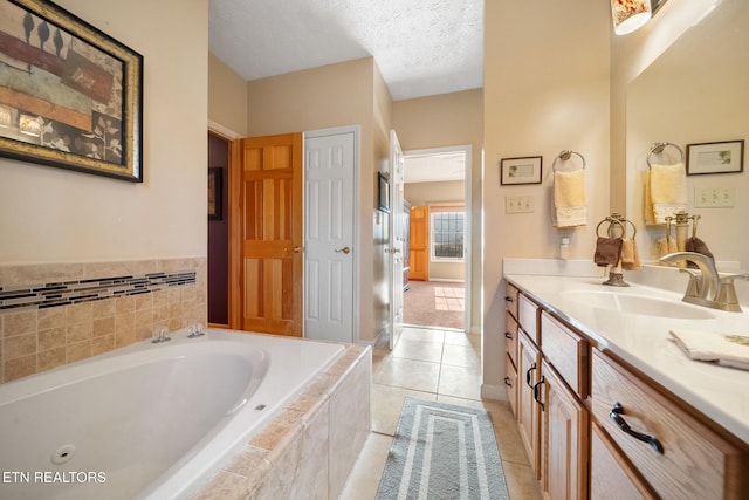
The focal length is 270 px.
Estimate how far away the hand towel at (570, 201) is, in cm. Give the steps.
Endpoints: (569, 171), (572, 227)
Actual span ≈ 32.5 cm
Span in pixels = √((572 − 569)² + (227 − 171)²) = 56 px
Distance from the camera = focal length × actual span / span in pixels = 270 × 32.5 / 56 = 156.7 cm
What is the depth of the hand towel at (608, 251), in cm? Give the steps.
Endpoints: (605, 237), (605, 267)
Actual span ≈ 15.0 cm
Span in pixels = 267 − 237 = 30 px
Distance from the camera = focal length × actual span / span in pixels = 270 × 15.0 / 30 = 135.0 cm
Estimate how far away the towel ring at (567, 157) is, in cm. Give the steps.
Endpoints: (552, 164), (586, 161)
Actual span ≈ 20.6 cm
Span in pixels = √((586 − 552)² + (164 − 161)²) = 34 px
Distance from the camera = focal length × actual span / span in pixels = 270 × 20.6 / 34 = 163.6 cm
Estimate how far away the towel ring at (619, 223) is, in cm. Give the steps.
Endpoints: (595, 227), (636, 227)
Actual span ≈ 22.1 cm
Span in pixels = 636 − 595 = 41 px
Distance from the camera = focal length × actual span / span in pixels = 270 × 22.1 / 41 = 145.5 cm
